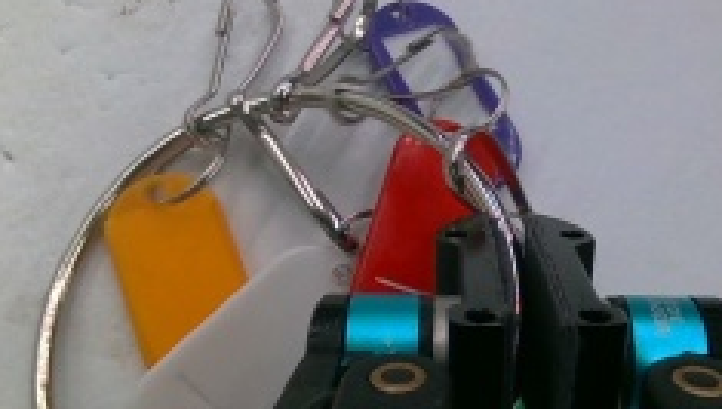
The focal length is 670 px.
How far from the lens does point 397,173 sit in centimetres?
11.8

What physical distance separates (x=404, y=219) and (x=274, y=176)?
0.037 meters

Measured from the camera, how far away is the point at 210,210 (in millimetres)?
135

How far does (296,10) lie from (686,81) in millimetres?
92

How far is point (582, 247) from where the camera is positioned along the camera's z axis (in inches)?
3.68

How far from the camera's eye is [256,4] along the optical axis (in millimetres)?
153

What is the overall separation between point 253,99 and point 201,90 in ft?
0.037

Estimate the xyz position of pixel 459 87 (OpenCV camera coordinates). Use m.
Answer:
(0.022, -0.026, 0.148)

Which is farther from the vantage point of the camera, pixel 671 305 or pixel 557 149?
pixel 557 149

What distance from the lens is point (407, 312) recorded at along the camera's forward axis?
8.5 centimetres

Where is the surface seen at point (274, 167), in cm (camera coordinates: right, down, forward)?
(-1.7, -0.7, 14.1)

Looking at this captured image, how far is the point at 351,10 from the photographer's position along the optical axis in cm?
15.3

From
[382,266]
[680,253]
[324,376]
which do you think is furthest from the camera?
[680,253]

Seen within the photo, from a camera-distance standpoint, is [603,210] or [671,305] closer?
[671,305]

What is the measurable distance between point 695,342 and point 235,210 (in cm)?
9.1

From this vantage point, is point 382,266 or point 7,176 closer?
point 382,266

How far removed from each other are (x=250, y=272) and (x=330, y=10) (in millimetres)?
62

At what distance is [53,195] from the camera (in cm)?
13.8

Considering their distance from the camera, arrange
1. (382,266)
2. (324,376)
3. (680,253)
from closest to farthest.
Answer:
(324,376) < (382,266) < (680,253)

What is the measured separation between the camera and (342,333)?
8.5cm

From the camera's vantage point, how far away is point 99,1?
0.500 ft

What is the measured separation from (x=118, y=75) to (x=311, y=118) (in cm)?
4.1

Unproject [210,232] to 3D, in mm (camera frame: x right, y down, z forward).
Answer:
(-29, 6, 134)
